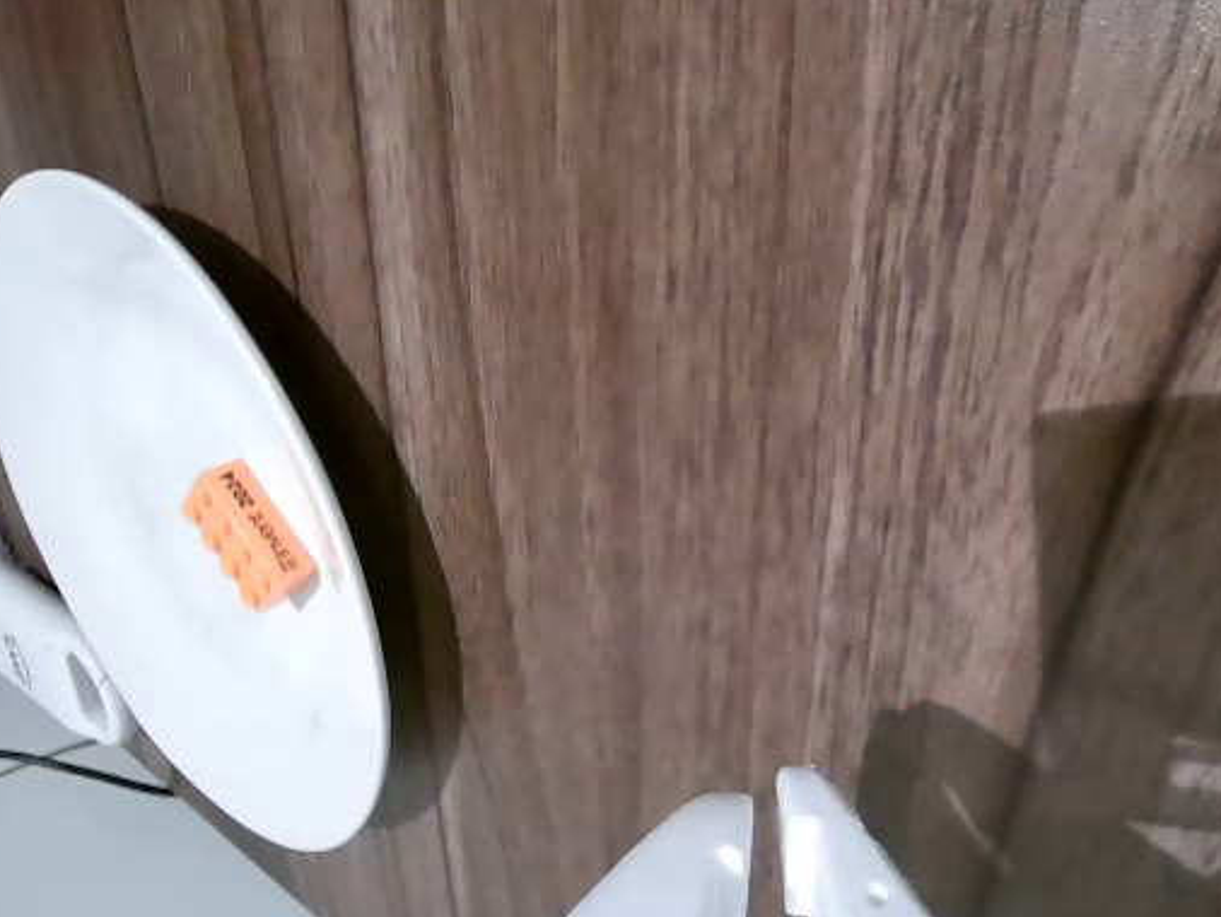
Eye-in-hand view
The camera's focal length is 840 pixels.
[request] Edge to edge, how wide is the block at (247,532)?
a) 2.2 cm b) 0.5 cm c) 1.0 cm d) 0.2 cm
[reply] a) 2.2 cm
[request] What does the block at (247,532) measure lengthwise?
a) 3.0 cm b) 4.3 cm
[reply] b) 4.3 cm
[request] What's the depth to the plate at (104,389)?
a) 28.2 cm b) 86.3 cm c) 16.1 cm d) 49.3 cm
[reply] a) 28.2 cm
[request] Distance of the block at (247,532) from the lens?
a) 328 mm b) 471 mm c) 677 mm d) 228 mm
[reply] d) 228 mm
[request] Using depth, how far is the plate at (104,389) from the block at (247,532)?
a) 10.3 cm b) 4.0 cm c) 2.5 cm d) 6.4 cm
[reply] a) 10.3 cm
